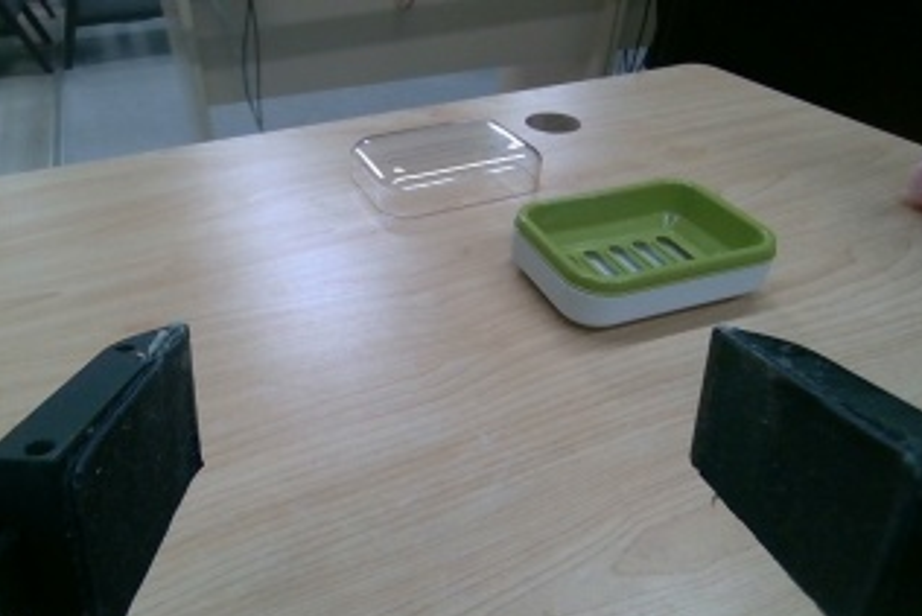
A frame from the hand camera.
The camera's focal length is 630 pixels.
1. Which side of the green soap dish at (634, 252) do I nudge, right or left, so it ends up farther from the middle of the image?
Left.
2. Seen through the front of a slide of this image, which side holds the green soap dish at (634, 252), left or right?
Right.
